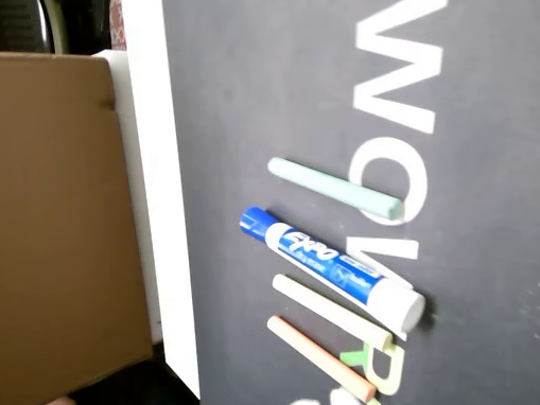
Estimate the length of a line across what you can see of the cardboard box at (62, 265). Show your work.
Actual size ~ 40.1 cm
Endpoints: (62, 56), (62, 395)
Size in the image = 395 - 56 = 339 px
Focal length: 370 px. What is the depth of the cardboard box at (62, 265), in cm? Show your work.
Distance = focal length * actual size / size in the image = 370 * 40.1 / 339 = 43.8 cm
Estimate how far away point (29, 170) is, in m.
0.379
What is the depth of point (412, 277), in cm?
16.4
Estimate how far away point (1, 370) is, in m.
0.414
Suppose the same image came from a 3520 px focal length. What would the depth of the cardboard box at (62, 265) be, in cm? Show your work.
Distance = focal length * actual size / size in the image = 3520 * 40.1 / 339 = 416.4 cm
